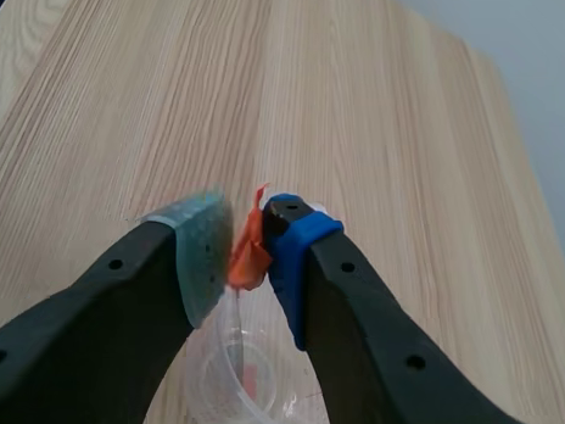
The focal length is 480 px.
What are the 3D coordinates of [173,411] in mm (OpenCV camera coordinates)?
(-59, 108, 260)

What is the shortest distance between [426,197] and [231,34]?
24.7cm

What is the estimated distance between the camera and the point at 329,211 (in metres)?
0.395

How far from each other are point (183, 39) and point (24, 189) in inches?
7.89

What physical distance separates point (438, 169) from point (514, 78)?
0.528 meters

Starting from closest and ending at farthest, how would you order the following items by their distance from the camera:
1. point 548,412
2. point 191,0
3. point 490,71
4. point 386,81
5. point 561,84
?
1. point 548,412
2. point 191,0
3. point 386,81
4. point 490,71
5. point 561,84

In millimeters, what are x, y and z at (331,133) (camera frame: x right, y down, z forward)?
(47, -74, 448)

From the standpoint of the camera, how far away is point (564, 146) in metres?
0.872

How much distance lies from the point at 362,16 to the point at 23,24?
0.406 meters

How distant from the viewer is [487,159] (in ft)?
1.873

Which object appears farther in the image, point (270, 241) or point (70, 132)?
point (70, 132)

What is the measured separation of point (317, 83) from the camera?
0.476 meters

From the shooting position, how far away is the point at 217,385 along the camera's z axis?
0.883ft

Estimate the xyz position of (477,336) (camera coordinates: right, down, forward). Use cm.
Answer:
(16.8, 10.7, 40.7)

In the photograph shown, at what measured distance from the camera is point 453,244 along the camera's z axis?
1.490 ft

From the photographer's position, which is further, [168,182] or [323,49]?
[323,49]

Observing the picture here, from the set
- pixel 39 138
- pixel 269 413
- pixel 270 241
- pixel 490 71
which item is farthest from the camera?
pixel 490 71

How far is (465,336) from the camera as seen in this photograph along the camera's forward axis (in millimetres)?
399

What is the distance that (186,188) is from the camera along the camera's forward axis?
13.30 inches

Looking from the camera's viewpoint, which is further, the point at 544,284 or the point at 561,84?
the point at 561,84

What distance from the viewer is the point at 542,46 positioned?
2.779 ft

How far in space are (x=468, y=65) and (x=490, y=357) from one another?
0.453m

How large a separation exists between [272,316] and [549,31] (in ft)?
2.659
